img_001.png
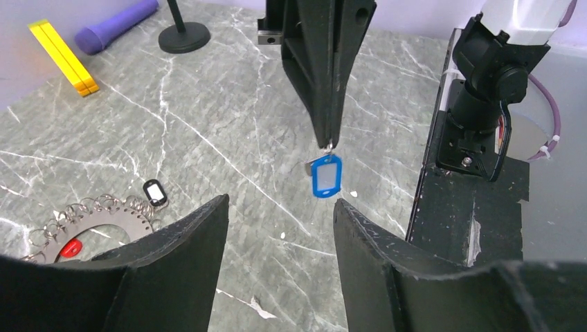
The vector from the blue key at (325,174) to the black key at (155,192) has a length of 28.3 cm.
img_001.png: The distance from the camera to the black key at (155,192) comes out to 39.9 cm.
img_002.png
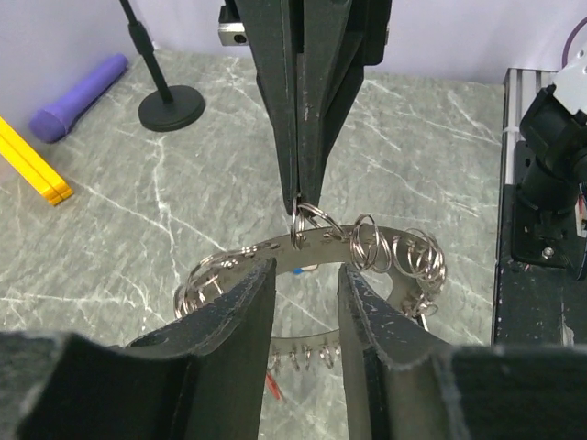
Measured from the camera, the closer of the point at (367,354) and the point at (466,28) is the point at (367,354).
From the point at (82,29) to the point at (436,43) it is 61.0 cm.
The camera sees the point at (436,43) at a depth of 65.5 cm.
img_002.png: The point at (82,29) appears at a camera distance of 70.7 cm.
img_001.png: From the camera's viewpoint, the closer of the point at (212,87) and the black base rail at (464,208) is the black base rail at (464,208).
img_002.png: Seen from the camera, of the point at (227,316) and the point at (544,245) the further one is the point at (544,245).
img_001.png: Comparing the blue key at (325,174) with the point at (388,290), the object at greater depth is the blue key at (325,174).
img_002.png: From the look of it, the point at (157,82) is 64.3 cm from the camera.
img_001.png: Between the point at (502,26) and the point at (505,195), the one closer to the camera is the point at (502,26).
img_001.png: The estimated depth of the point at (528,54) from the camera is 32.1 cm.
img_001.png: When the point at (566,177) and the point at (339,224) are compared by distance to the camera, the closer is the point at (339,224).
